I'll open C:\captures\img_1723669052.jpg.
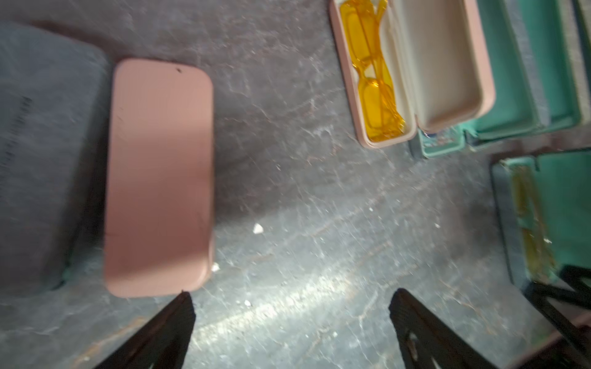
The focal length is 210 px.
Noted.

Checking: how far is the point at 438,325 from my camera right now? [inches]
2.8
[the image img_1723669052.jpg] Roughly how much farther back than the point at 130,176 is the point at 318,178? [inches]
2.8
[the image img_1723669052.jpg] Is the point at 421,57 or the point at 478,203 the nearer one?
point at 421,57
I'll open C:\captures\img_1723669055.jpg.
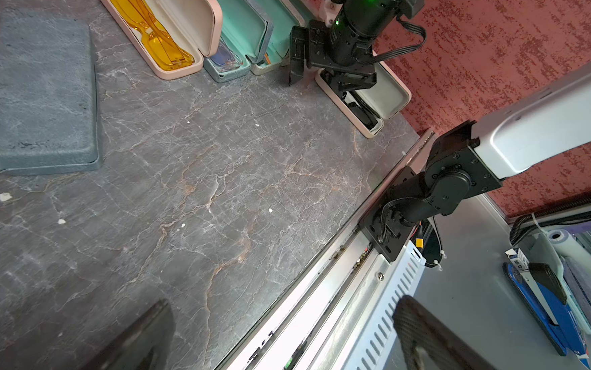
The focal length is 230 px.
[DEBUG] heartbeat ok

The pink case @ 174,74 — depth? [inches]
11.4
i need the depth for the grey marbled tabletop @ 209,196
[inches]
10.1
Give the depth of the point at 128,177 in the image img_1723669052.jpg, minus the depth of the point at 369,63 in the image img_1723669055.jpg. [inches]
-7.6
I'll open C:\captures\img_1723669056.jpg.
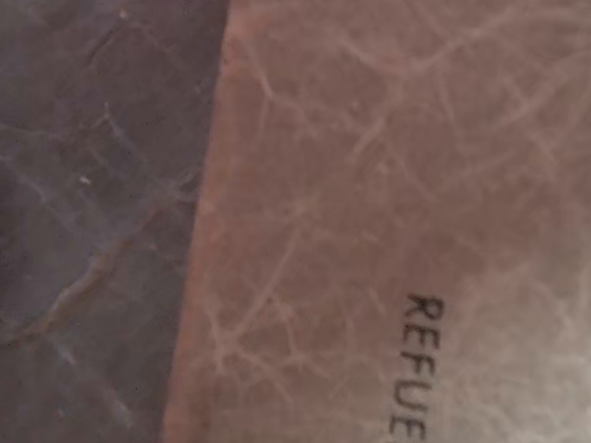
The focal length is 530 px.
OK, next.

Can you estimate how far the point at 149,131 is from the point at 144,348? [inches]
1.5
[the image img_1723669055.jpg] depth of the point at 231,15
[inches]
13.4
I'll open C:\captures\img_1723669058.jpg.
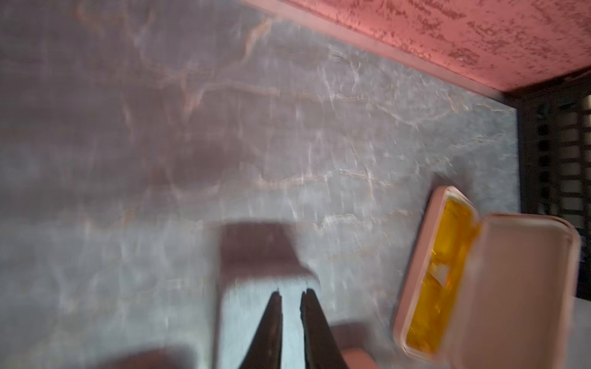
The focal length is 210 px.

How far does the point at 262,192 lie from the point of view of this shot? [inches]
6.5
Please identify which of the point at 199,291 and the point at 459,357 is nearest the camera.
point at 199,291
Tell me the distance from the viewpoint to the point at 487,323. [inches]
8.1
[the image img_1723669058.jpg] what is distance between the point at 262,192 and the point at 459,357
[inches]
10.0
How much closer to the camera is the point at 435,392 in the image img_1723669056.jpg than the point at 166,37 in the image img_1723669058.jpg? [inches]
3.3
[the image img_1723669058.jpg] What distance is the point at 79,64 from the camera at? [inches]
5.1
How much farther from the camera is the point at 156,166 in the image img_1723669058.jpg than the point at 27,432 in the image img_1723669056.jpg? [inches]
1.3
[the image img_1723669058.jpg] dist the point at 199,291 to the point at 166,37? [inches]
6.8
